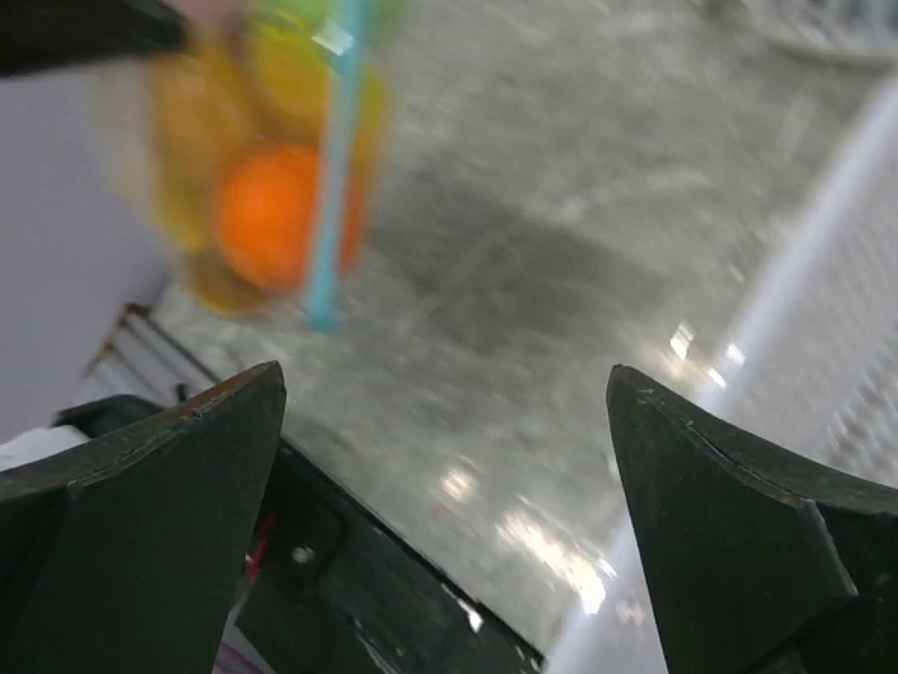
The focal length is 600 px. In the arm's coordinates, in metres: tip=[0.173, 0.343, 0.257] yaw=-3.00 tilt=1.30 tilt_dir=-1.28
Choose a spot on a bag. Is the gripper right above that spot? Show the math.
Bag: at (272, 158)
Where the gripper would land: (663, 478)
Gap right in the picture ≈ -0.111 m
Gap up in the picture ≈ 0.125 m
Picture right, in the arm's axes = (cos(yaw), sin(yaw)) = (cos(-3.00), sin(-3.00)) = (-0.990, -0.141)
Picture up, in the arm's axes = (-sin(yaw), cos(yaw)) = (0.141, -0.990)
Move = gap right * picture right + gap up * picture up = -0.111 * (-0.990, -0.141) + 0.125 * (0.141, -0.990) = (0.128, -0.108) m
Target = tip + move = (0.173, 0.343) + (0.128, -0.108) = (0.301, 0.235) m
Distance to move = sqrt(0.128^2 + (-0.108)^2) = 0.167 m
Lined up (within 0.02 m)? 0.167 >= 0.02, so no
